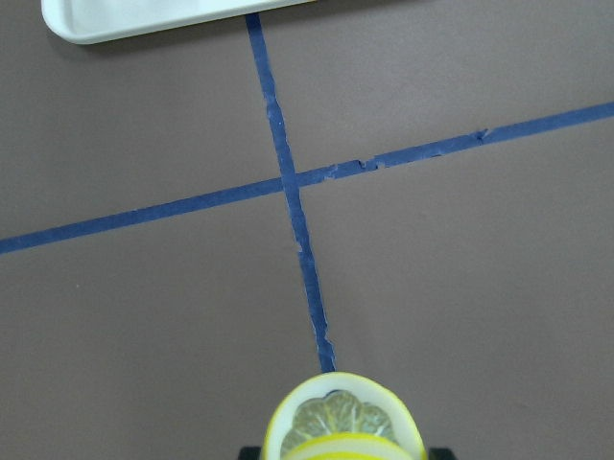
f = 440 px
Looking at this photo, what's the depth of the surface at [238, 254] (centimetres)? -> 28.8
How far does the surface at [288, 324] lie from the point of view of this shot (centimetres)? -> 27.8
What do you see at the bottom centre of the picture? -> Something like a cut lemon
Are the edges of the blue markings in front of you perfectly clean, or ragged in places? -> The edges of the blue markings are ragged in places.
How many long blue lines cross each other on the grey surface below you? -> Two
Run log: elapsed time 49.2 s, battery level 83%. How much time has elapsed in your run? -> 49.2 s
Say the depth of the lemon at [338, 418]. Give it in centimetres. -> 14.0
